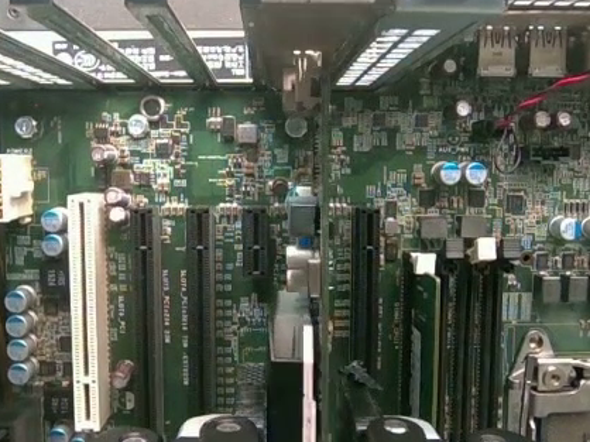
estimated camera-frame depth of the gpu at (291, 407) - 0.13 metres
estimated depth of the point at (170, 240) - 0.21 metres
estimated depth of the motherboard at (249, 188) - 0.21 metres
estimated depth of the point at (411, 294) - 0.21 metres
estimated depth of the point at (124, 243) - 0.21 metres
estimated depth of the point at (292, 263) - 0.15 metres
